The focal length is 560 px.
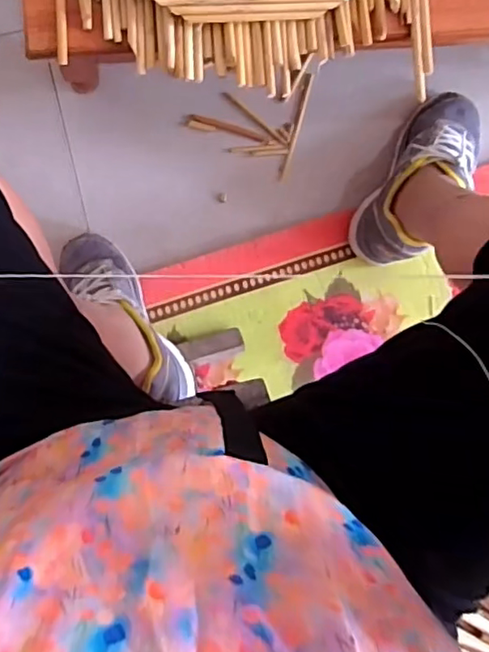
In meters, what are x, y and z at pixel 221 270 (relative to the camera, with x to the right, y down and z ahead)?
(-0.034, -0.076, 0.732)

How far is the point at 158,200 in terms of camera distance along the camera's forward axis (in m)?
0.717

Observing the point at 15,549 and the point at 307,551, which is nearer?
the point at 15,549

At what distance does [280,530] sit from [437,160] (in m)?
0.508

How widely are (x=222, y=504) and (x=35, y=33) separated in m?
0.417

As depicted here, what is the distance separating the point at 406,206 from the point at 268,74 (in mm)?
275

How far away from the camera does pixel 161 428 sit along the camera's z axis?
15.76 inches

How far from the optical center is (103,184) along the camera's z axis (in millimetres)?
701

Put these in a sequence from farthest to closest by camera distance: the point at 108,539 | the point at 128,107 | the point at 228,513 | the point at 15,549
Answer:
1. the point at 128,107
2. the point at 228,513
3. the point at 108,539
4. the point at 15,549

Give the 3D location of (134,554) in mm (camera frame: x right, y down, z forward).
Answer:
(-55, 102, 288)

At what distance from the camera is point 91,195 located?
70.1cm

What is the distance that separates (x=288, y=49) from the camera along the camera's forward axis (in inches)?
19.14

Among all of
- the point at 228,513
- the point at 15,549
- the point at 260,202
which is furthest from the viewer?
the point at 260,202

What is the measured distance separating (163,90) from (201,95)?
51 mm

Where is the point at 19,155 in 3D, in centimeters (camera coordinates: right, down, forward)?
(-32.3, -24.1, 73.0)

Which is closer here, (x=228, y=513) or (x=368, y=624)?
(x=368, y=624)

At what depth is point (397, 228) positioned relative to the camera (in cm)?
69.4

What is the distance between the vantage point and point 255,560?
31.0cm

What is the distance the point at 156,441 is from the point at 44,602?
0.145 m

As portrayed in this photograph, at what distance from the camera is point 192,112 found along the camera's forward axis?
69.3 centimetres

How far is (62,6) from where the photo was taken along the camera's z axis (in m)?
0.445

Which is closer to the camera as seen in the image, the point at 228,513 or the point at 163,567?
the point at 163,567

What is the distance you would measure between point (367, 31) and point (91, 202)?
1.297ft
